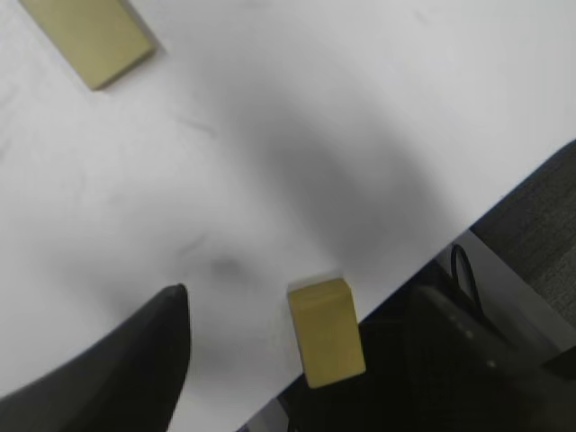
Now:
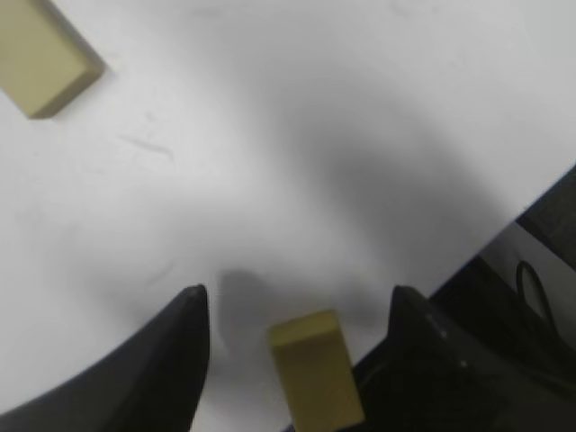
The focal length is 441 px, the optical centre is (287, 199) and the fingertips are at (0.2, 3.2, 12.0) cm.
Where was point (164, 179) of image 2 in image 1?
[204, 154]
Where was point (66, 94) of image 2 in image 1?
[126, 69]
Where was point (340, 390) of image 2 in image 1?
[348, 344]
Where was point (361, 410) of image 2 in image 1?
[363, 362]
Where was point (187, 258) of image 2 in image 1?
[220, 230]
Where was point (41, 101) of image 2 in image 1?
[106, 75]
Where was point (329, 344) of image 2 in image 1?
[341, 306]
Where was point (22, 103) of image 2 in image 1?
[85, 75]
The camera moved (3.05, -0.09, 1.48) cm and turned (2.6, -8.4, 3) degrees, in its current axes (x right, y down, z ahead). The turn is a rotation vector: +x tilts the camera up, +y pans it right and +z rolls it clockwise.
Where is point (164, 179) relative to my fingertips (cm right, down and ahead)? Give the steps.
In image 1: (204, 154)
Lens distortion: small
Without the rotation = (204, 154) rotated by (-2.6, 8.4, -3) degrees = (268, 177)
Disparity in x = 268 - 164 = 104 px
Pixels from centre = 268 - 287 = -19 px
Depth = (focal length * move right - pixels from centre * move ahead) / disparity = (441 * 3.05 - (-19) * 1.48) / 104 = (1345.05 - (-28.12)) / 104 = 1373.17 / 104 = 13.2 cm
Right of the camera = (x - centre x) * depth / focal length = (164 - 287) * 13.2 / 441 = -3.7 cm
Down from the camera = (y - centre y) * depth / focal length = (179 - 199) * 13.2 / 441 = -0.6 cm
From the fingertips = (right, down, depth) - fingertips = (-3.7, -0.6, 13.2) - (0.2, 3.2, 12.0) = (-3.9, -3.8, 1.2) cm
Between the fingers? no
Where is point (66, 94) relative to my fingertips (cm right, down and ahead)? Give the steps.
In image 1: (126, 69)
Lens distortion: small
Without the rotation = (126, 69) rotated by (-2.6, 8.4, -3) degrees = (192, 102)
Disparity in x = 192 - 66 = 126 px
Pixels from centre = 192 - 287 = -95 px
Depth = (focal length * move right - pixels from centre * move ahead) / disparity = (441 * 3.05 - (-95) * 1.48) / 126 = (1345.05 - (-140.6)) / 126 = 1485.65 / 126 = 11.8 cm
Right of the camera = (x - centre x) * depth / focal length = (66 - 287) * 11.8 / 441 = -5.9 cm
Down from the camera = (y - centre y) * depth / focal length = (94 - 199) * 11.8 / 441 = -2.8 cm
From the fingertips = (right, down, depth) - fingertips = (-5.9, -2.8, 11.8) - (0.2, 3.2, 12.0) = (-6.1, -6.0, -0.2) cm
Between the fingers? no
